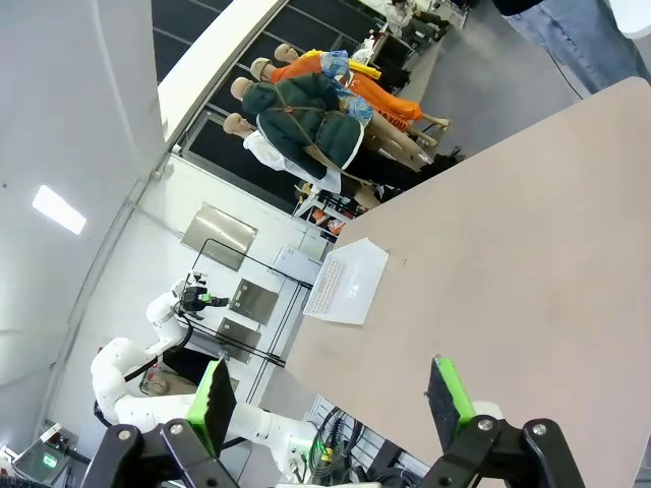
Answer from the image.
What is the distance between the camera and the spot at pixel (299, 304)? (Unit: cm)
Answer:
440 centimeters
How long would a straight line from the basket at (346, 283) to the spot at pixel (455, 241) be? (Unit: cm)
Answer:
48 centimeters
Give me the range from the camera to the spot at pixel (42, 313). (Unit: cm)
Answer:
263 centimeters
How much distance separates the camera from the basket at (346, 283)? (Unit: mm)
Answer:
1095 millimeters
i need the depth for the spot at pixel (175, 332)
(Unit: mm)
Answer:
1270 millimeters
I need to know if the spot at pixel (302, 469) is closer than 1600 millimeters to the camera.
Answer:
yes
